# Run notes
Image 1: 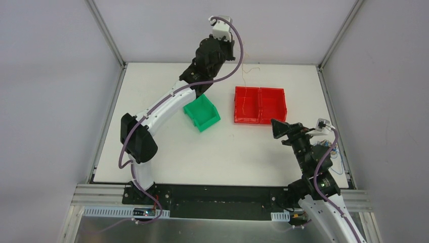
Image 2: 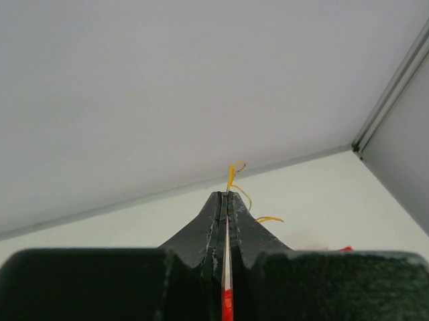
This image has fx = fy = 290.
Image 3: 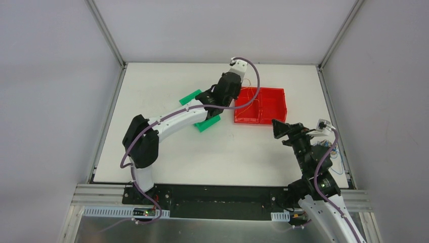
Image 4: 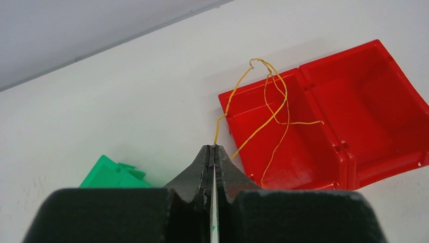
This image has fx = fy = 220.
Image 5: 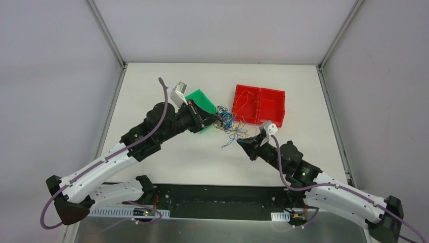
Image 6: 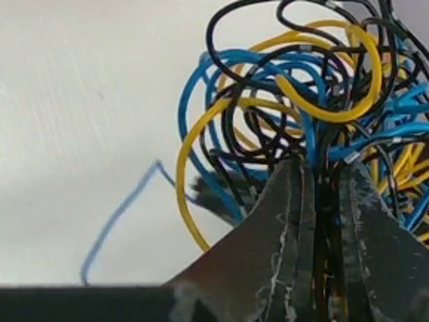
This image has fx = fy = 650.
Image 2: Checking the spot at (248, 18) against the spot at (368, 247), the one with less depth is the spot at (248, 18).
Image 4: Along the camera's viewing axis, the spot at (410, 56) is 374 millimeters out.
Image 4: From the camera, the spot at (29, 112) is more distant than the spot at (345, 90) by 76 millimeters.
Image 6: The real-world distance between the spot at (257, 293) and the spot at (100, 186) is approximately 424 millimeters.
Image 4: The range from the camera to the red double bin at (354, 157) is 259 millimeters.
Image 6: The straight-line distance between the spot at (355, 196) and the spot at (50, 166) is 376 millimeters.
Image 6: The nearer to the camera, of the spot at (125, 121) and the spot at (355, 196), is the spot at (355, 196).
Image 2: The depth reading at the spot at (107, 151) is 492 millimeters.
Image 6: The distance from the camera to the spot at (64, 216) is 470 millimeters.
